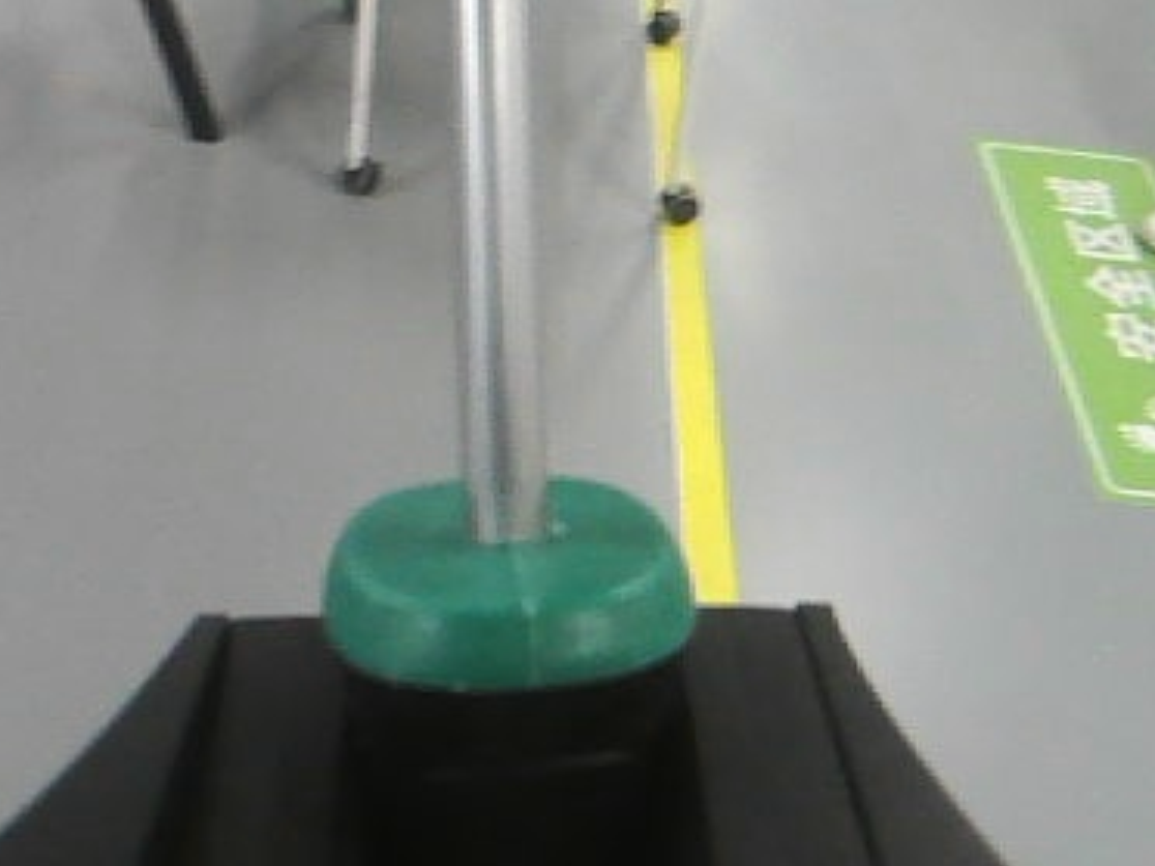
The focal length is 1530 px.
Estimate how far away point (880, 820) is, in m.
0.088
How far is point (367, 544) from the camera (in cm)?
10.8
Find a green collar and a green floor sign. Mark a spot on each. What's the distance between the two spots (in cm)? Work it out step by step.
Green collar: pixel (507, 581), depth ≈ 10.3 cm
Green floor sign: pixel (1150, 318), depth ≈ 207.6 cm
Offset in the image plane ≈ 85.9 cm
Depth offset = 207.6 - 10.3 = 197.3 cm
Distance = √(offset in the image plane² + depth offset²) = √(85.9² + 197.3²) = 215.2 cm
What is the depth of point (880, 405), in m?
1.870
